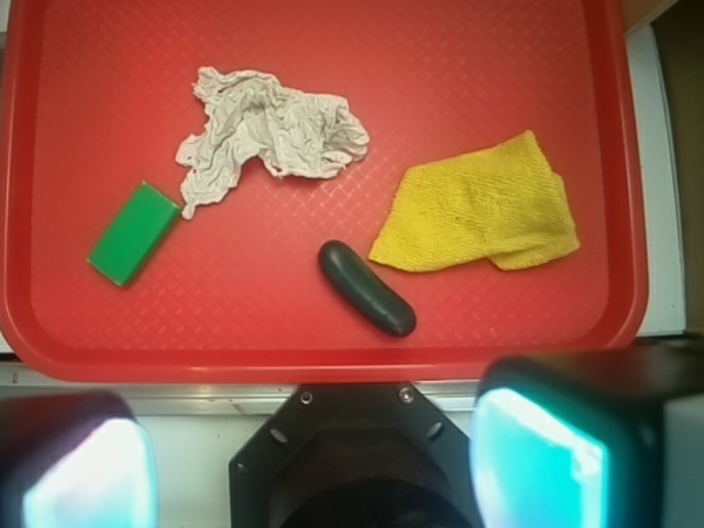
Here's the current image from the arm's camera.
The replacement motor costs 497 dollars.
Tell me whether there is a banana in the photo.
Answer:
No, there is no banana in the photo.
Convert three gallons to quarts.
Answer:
12 quarts
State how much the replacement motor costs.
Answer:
The replacement motor costs 497 dollars.
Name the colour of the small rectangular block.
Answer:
Green.
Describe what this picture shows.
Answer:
A red tray holds a crumpled off-white piece of material, a green block, a yellow cloth and a dark green cucumber-like object, with parts of a gripper visible at the bottom.
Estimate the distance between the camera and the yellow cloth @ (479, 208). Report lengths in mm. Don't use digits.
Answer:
Two hundred sixty-seven millimetres.
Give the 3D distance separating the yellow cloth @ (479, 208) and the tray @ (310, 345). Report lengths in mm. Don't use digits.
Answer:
One hundred twenty-eight millimetres.
